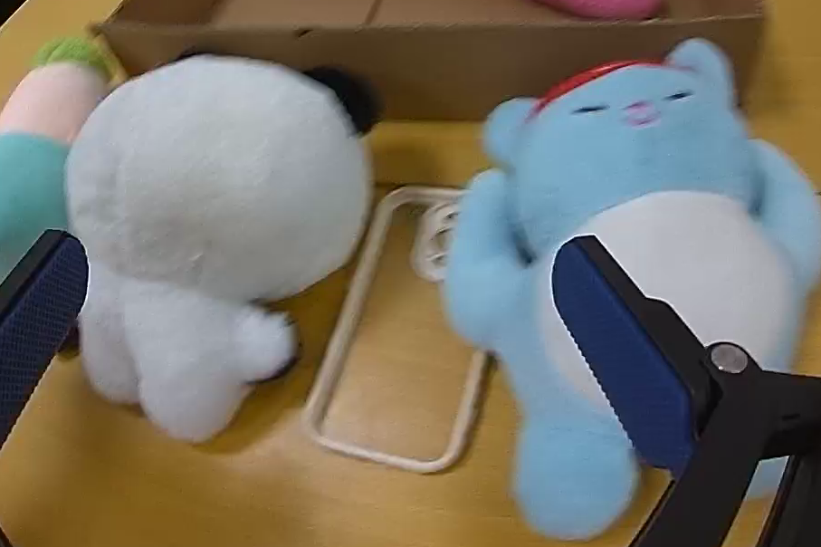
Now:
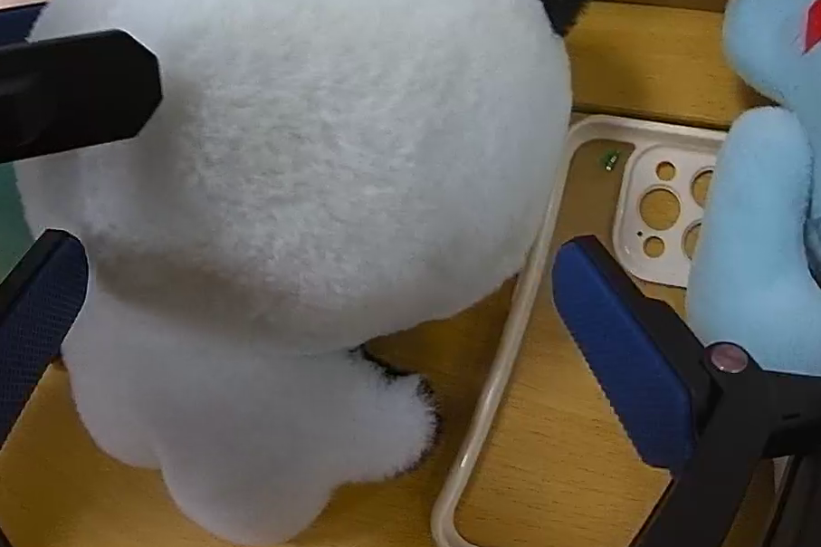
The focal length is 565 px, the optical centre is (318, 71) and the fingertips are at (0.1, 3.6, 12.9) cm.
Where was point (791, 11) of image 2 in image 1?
[522, 113]
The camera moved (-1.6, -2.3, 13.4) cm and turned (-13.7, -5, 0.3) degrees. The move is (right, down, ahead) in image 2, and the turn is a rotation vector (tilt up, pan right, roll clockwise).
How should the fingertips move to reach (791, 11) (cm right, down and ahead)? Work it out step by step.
Match in image 1: (522, 113)
Lens distortion: too large to triangulate
Depth ≈ 12.2 cm
Right of the camera ≈ 14.0 cm
Down from the camera ≈ -1.8 cm
From the fingertips = (right, down, depth) - fingertips = (14.0, -1.8, 12.2) - (0.1, 3.6, 12.9) = (13.9, -5.4, -0.7) cm
Between the fingers? no
